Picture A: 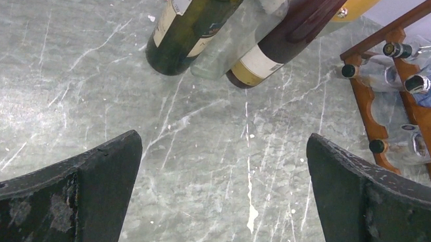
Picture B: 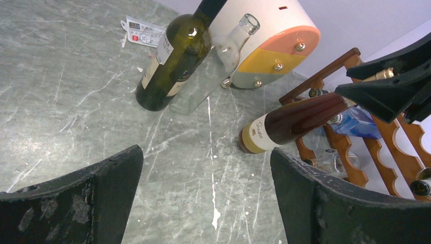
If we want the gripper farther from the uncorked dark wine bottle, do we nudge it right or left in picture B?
left
